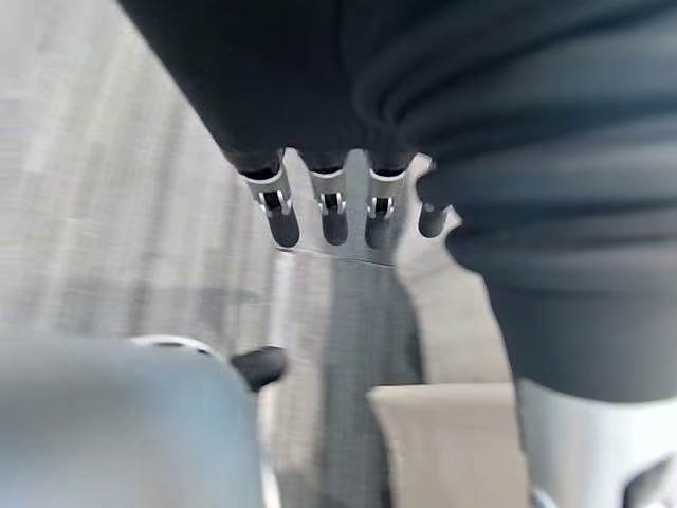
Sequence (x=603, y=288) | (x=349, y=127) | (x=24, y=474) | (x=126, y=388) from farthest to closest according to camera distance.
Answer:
(x=126, y=388) > (x=24, y=474) > (x=349, y=127) > (x=603, y=288)

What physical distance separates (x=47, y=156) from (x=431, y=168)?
2.400 ft

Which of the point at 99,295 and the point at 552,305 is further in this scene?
the point at 99,295

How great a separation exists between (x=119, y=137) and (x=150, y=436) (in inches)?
24.66

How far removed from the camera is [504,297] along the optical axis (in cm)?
6.7

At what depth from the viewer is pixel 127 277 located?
0.517 m

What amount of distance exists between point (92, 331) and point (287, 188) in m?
0.514

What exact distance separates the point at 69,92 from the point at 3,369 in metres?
0.678

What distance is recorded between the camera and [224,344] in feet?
1.723

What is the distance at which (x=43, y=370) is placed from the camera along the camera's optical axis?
139mm

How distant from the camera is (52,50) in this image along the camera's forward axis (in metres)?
0.585

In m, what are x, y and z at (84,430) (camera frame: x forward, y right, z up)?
(0.130, -0.107, -0.067)

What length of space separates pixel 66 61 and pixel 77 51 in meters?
0.031

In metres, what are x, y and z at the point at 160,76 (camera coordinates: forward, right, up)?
(0.624, -0.364, 0.364)

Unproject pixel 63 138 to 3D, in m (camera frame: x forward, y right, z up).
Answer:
(0.558, -0.495, 0.220)

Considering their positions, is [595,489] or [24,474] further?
[24,474]

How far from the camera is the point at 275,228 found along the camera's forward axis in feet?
0.529

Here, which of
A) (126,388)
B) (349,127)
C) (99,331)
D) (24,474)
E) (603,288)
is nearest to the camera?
(603,288)

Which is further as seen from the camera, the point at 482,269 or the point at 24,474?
the point at 24,474

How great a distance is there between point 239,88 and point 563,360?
8.8cm

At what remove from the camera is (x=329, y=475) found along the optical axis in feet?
1.718

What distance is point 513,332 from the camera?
6.8cm

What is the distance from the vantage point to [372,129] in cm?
8.2
